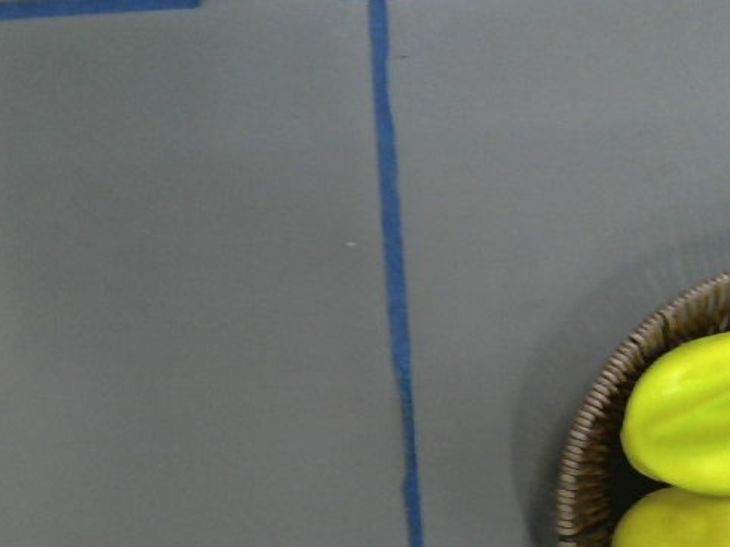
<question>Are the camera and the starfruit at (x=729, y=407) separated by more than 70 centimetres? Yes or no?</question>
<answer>no</answer>
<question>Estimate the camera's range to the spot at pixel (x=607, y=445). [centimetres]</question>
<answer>32.3 centimetres</answer>
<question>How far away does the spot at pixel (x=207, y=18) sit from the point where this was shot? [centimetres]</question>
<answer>35.9 centimetres</answer>
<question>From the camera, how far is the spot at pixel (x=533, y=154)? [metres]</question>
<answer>0.361 metres</answer>
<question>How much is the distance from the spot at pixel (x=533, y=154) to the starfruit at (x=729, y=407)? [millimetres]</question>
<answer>152 millimetres</answer>
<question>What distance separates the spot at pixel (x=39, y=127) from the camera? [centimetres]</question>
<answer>34.9 centimetres</answer>
